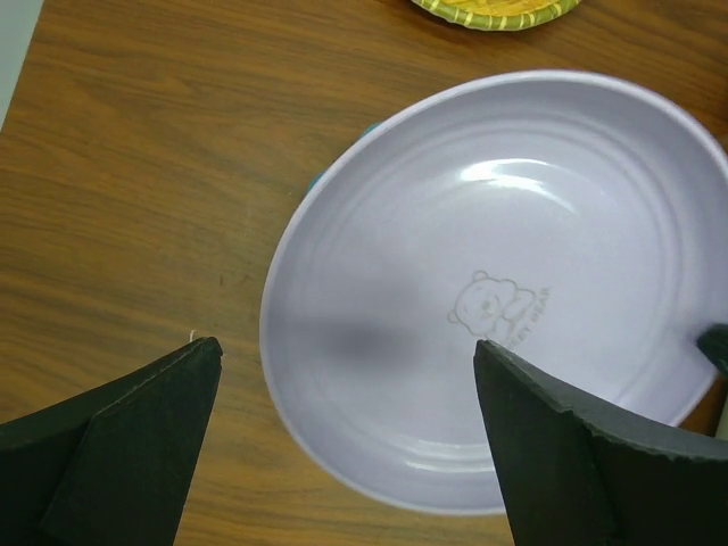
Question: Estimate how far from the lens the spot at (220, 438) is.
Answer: 27.4 cm

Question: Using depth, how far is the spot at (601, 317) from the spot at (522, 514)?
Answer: 12.4 cm

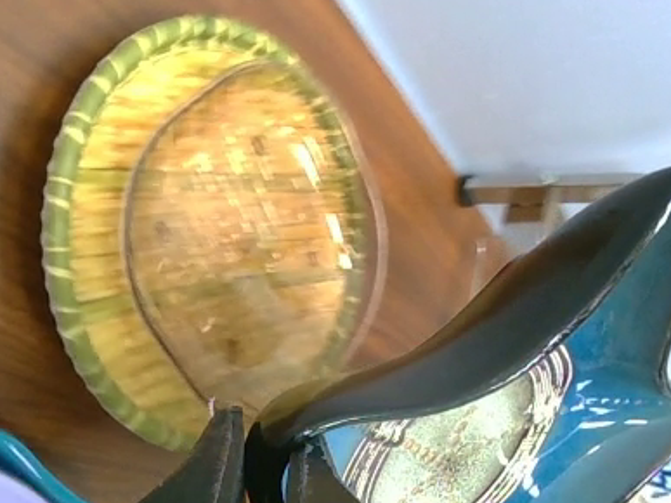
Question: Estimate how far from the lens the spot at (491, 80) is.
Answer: 40.8 cm

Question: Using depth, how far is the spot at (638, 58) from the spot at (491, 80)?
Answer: 8.0 cm

